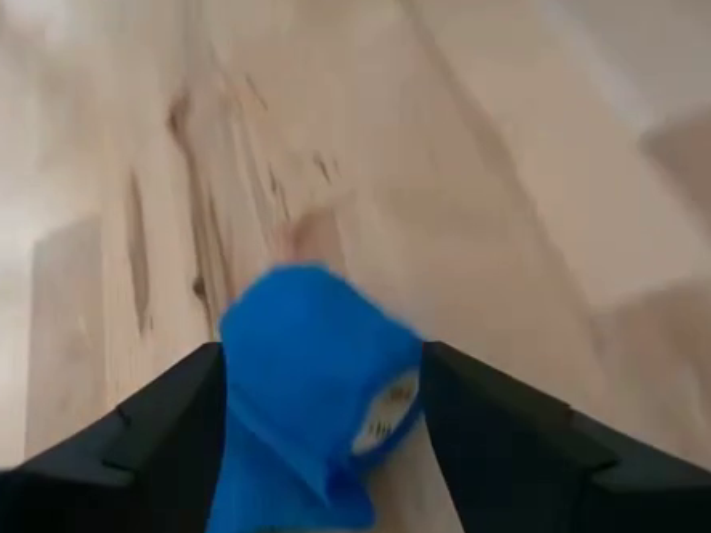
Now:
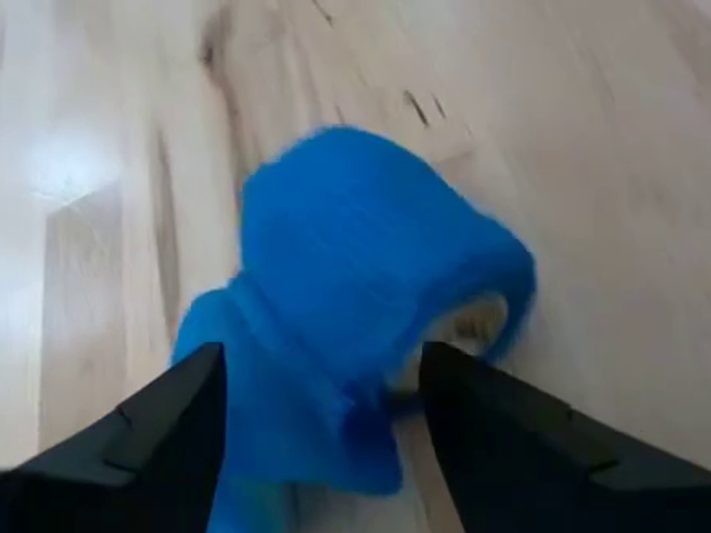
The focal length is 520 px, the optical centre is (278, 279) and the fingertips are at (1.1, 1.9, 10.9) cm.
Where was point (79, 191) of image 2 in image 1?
[63, 223]
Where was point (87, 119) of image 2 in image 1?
[71, 166]
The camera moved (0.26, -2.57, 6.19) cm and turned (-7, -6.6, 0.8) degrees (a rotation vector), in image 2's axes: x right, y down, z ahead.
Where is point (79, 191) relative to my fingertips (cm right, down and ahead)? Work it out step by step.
Same point in image 1: (63, 223)
Lens distortion: small
Without the rotation = (63, 223) rotated by (7, 6.6, -0.8) degrees = (126, 164)
Disparity in x = 126 - 79 = 47 px
Pixels from centre = 126 - 278 = -152 px
Depth = (focal length * move right - pixels from centre * move ahead) / disparity = (520 * 0.26 - (-152) * 6.19) / 47 = (135.2 - (-940.88)) / 47 = 1076.08 / 47 = 22.9 cm
Right of the camera = (x - centre x) * depth / focal length = (79 - 278) * 22.9 / 520 = -8.8 cm
Down from the camera = (y - centre y) * depth / focal length = (191 - 279) * 22.9 / 520 = -3.9 cm
Offset = (right, down, depth) - fingertips = (-8.8, -3.9, 22.9) - (1.1, 1.9, 10.9) = (-9.9, -5.8, 12.0) cm
Between the fingers? no
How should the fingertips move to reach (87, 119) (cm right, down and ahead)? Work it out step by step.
Same point in image 1: (71, 166)
Lens distortion: small
Without the rotation = (71, 166) rotated by (7, 6.6, -0.8) degrees = (130, 106)
Disparity in x = 130 - 87 = 43 px
Pixels from centre = 130 - 278 = -148 px
Depth = (focal length * move right - pixels from centre * move ahead) / disparity = (520 * 0.26 - (-148) * 6.19) / 43 = (135.2 - (-916.12)) / 43 = 1051.32 / 43 = 24.4 cm
Right of the camera = (x - centre x) * depth / focal length = (87 - 278) * 24.4 / 520 = -9.0 cm
Down from the camera = (y - centre y) * depth / focal length = (119 - 279) * 24.4 / 520 = -7.5 cm
Offset = (right, down, depth) - fingertips = (-9.0, -7.5, 24.4) - (1.1, 1.9, 10.9) = (-10.1, -9.4, 13.5) cm
Between the fingers? no
